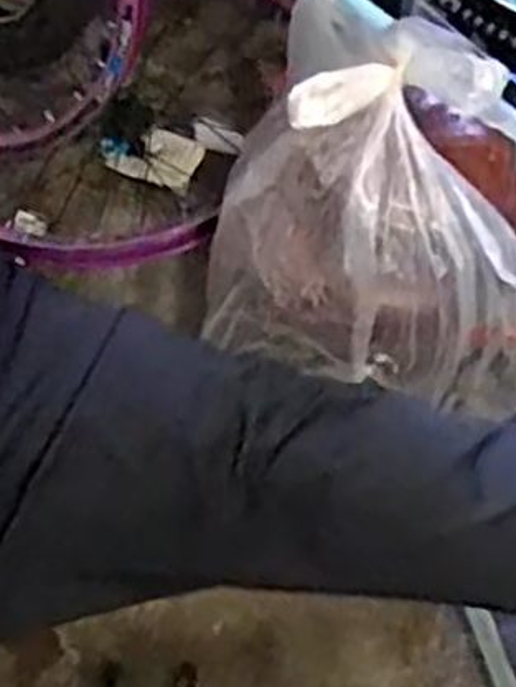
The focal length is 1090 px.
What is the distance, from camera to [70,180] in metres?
1.078

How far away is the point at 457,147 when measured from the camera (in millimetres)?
777

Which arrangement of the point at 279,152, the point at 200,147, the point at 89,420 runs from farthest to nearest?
the point at 200,147, the point at 279,152, the point at 89,420

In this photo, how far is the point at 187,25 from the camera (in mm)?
1165

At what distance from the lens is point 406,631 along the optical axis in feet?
3.057

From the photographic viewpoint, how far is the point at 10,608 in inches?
24.18

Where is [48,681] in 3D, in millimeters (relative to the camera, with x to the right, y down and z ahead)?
(-170, 273, 875)

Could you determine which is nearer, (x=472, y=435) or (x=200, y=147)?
(x=472, y=435)

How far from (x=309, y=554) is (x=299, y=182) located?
245mm

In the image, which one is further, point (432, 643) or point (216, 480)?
point (432, 643)

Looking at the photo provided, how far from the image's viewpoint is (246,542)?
64.4cm

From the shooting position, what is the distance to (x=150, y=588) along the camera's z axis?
0.661 meters

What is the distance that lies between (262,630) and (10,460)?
42.2cm

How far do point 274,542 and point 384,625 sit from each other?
32.6 centimetres

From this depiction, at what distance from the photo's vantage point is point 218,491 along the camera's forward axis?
615 mm

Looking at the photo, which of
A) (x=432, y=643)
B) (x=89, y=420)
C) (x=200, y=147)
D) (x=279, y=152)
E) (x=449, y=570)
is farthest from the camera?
(x=200, y=147)

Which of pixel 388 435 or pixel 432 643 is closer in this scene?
pixel 388 435

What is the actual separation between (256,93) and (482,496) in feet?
1.993

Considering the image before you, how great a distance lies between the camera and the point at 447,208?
71.9 cm

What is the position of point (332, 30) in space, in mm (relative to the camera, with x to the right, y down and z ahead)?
(51, -217, 759)

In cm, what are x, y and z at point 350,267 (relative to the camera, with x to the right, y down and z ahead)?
(6.1, -5.0, 72.2)

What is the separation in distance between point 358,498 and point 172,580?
127mm

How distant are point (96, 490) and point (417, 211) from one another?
0.936 feet
